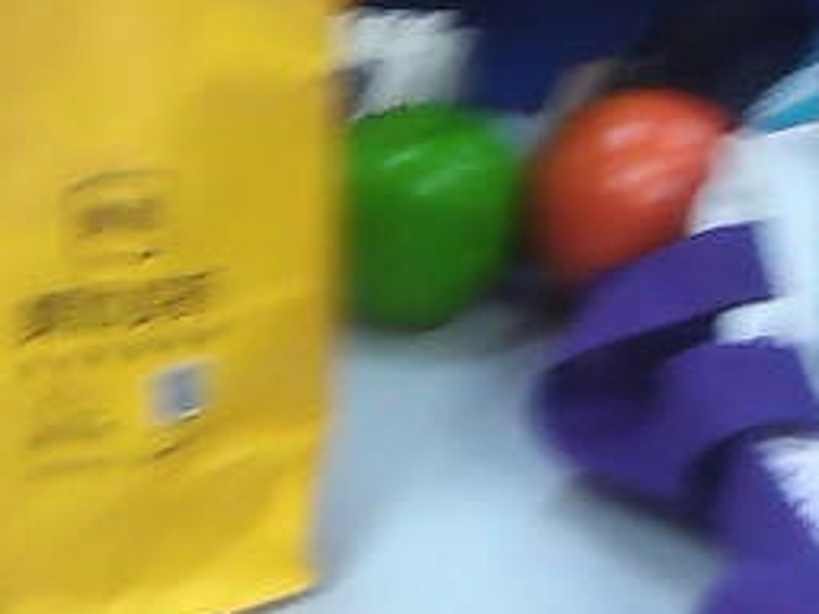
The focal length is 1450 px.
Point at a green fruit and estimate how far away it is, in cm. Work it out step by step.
Position in the image: (436, 174)
Edge pixels: (435, 103), (435, 324)
Apparent span = 324 - 103 = 221 px
Actual span ≈ 8.0 cm
Depth = focal length · actual span / apparent span = 1450 · 8.0 / 221 = 52.5 cm
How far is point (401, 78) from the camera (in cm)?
63.0
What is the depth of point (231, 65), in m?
0.31
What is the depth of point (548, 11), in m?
0.70
